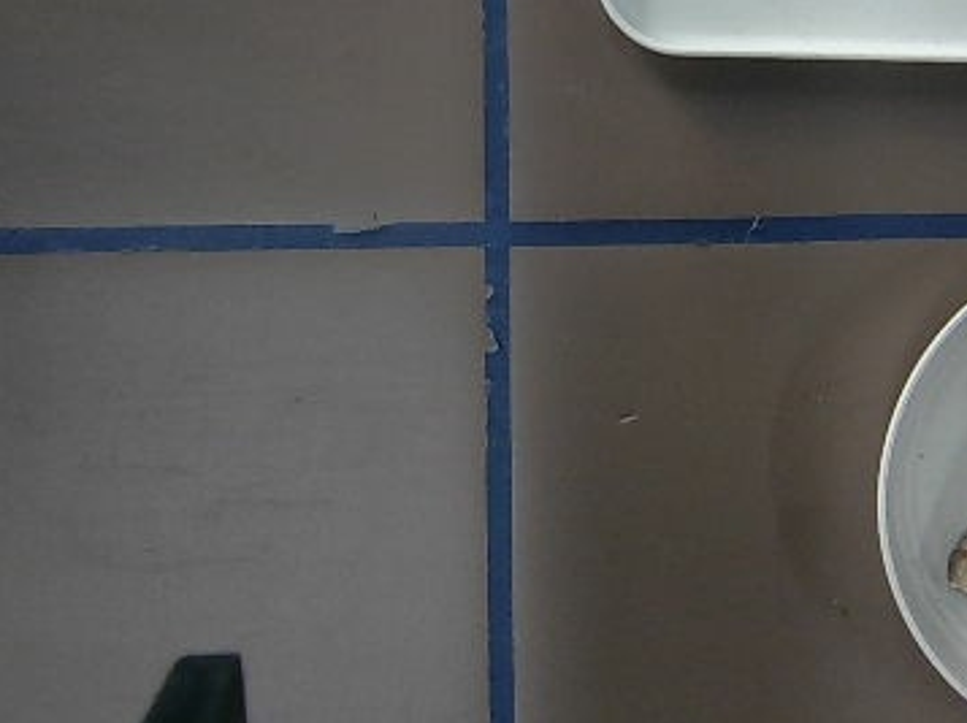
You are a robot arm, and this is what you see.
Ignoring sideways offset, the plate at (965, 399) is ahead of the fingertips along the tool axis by 32.6 centimetres.
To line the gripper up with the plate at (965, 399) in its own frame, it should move 16.1 centimetres right and 4.2 centimetres down.
